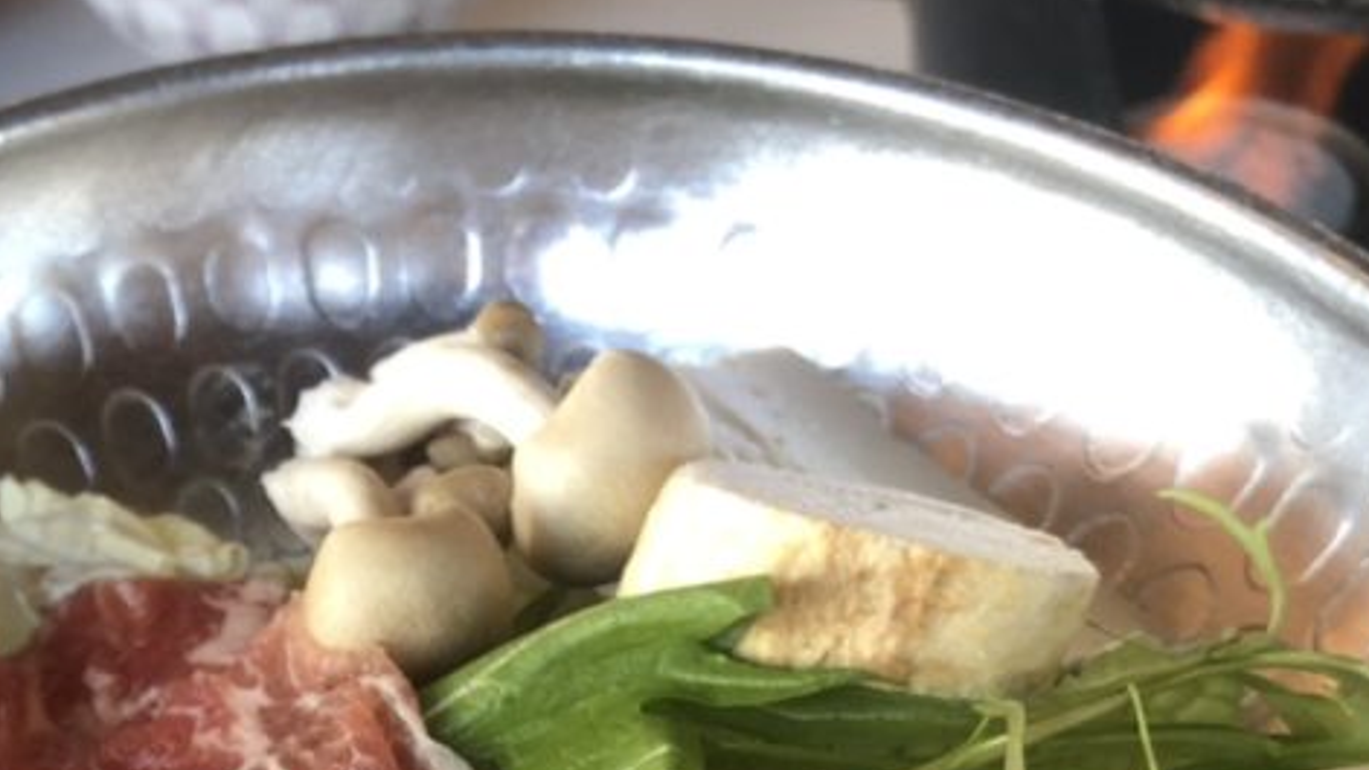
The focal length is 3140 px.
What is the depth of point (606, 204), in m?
0.341
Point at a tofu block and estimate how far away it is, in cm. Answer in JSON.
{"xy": [873, 579], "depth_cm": 26.8}
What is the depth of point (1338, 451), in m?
0.305
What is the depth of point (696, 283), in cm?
34.2
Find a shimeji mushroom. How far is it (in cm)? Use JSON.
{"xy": [422, 396], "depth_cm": 32.0}
